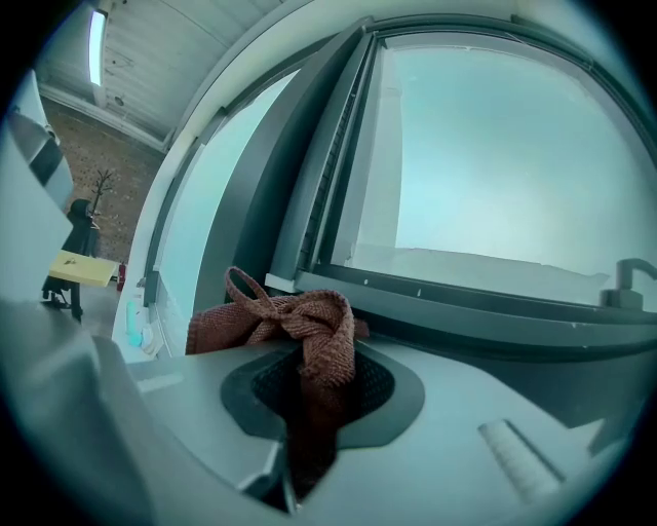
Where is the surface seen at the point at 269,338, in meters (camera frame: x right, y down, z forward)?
(-0.038, 0.054, 0.092)

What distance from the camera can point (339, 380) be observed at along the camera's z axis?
0.069 meters

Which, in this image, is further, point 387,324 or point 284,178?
point 284,178

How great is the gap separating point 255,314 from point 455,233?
20.1 centimetres

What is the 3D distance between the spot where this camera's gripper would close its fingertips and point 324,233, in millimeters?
83

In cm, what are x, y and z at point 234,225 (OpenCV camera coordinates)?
(-8.1, -2.7, 12.2)

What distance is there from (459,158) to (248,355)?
289 millimetres

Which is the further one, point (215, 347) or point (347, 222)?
point (347, 222)

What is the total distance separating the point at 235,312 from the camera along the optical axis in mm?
93

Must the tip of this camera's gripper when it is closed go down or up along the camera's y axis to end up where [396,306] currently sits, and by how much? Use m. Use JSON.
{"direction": "up", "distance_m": 0.024}

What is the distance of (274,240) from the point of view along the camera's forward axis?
0.134m

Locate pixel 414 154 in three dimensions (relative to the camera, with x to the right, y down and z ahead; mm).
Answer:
(119, -141, 175)

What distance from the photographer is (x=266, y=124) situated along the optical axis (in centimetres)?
15.1

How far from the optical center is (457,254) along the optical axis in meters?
0.134

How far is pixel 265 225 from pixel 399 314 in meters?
0.121

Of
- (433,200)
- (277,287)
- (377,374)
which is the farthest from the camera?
(433,200)

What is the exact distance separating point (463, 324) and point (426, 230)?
4.65 inches

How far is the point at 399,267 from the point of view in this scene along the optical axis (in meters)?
0.161

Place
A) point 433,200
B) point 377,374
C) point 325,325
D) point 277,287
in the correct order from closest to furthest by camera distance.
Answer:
1. point 377,374
2. point 325,325
3. point 277,287
4. point 433,200

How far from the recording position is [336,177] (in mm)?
144

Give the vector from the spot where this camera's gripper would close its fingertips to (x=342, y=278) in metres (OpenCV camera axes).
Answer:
(0.019, -0.036, 0.015)

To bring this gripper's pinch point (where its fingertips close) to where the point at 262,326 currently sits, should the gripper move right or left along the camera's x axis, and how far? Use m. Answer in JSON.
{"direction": "left", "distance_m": 0.036}

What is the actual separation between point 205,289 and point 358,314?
146 millimetres

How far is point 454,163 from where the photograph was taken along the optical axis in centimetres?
14.8

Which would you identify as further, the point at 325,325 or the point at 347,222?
the point at 347,222

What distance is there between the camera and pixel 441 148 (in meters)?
0.158
